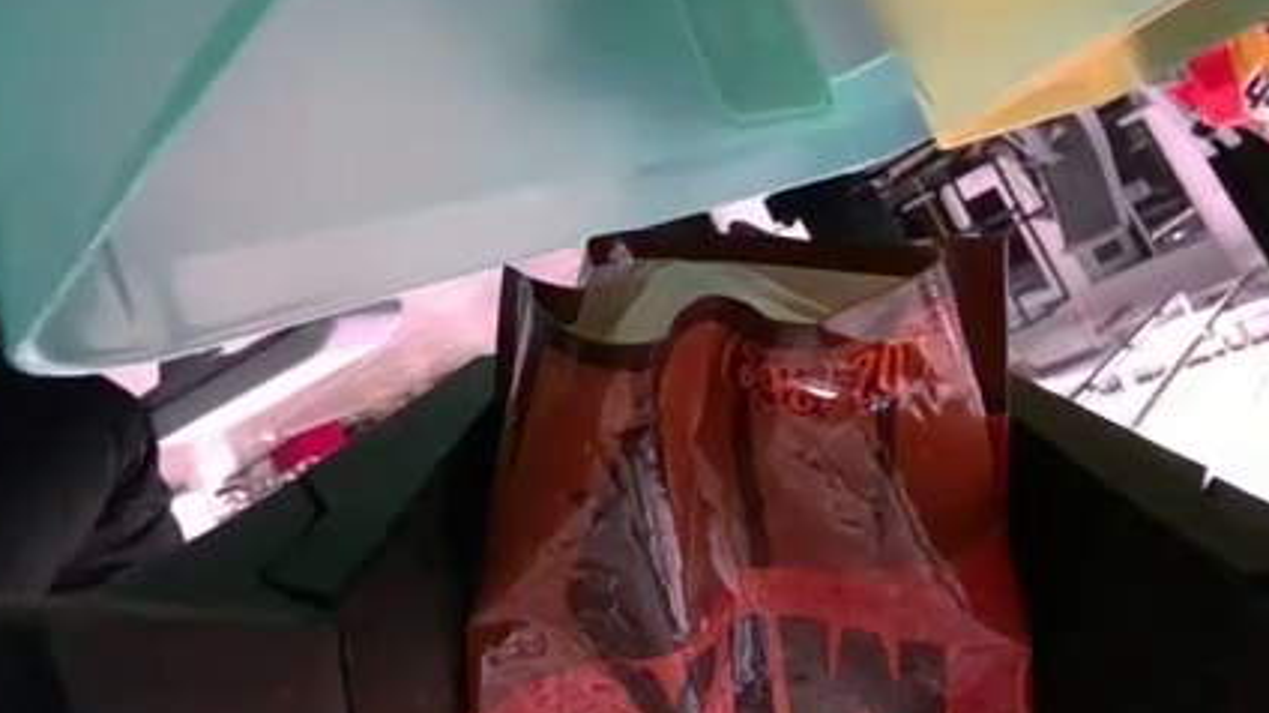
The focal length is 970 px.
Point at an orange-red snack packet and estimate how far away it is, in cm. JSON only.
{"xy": [749, 495], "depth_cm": 7.9}
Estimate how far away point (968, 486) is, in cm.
7.9
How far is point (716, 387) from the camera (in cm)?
8.1
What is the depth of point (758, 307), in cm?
8.3
